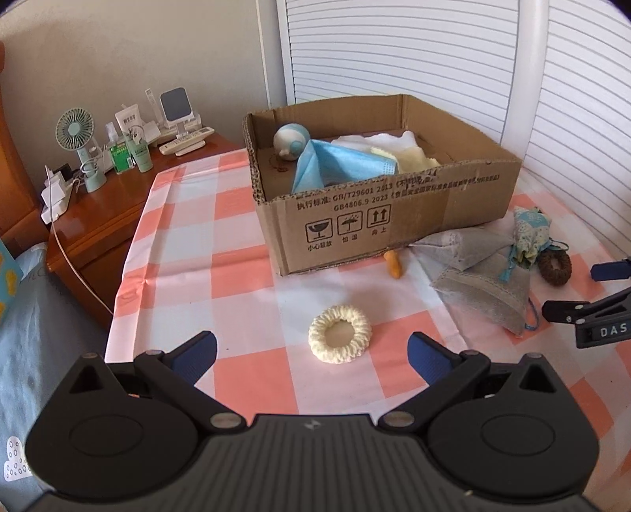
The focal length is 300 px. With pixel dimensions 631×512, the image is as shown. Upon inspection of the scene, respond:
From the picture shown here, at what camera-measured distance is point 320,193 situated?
18.9 cm

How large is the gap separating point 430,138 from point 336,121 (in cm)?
13.8

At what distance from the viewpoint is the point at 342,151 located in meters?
0.258

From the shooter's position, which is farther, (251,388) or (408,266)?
(408,266)

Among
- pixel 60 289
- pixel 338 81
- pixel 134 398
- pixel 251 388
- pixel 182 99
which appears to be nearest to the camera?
pixel 134 398

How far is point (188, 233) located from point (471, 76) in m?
0.536

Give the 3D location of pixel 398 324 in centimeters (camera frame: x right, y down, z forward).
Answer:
(6.2, 4.5, 20.4)

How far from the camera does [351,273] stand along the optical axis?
24.1 centimetres

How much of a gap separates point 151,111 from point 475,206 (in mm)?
851

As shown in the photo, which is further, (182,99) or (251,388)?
(182,99)

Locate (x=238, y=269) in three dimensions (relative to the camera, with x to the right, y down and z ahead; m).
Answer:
(-0.066, 0.005, 0.253)

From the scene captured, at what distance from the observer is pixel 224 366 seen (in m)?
0.191

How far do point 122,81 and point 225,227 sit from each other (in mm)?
689

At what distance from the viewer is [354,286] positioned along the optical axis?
0.761 ft

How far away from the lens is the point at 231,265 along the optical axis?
25.5cm

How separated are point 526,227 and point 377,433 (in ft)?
0.880

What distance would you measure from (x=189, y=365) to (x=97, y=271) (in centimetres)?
51.5

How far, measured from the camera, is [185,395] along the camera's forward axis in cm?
6.7

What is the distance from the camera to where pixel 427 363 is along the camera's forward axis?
0.108 meters

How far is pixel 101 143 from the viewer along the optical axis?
0.628 m

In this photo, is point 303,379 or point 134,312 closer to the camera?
point 303,379

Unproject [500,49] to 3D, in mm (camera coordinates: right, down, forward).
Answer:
(317, -363, 320)

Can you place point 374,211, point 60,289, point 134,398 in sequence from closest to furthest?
point 134,398 < point 374,211 < point 60,289
